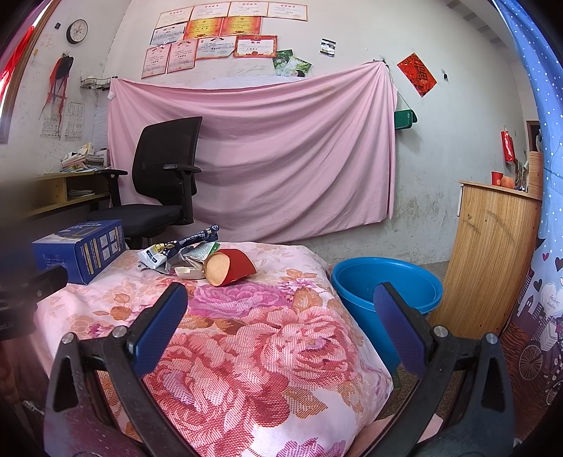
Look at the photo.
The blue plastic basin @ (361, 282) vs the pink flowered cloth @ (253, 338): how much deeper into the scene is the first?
14.1 inches
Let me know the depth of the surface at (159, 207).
36.9 inches
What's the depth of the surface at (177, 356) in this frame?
6.1 inches
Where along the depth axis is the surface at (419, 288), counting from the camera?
17.5 inches
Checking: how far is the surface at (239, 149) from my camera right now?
46.6 inches
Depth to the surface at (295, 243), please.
54.1 inches
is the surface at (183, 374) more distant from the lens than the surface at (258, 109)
no
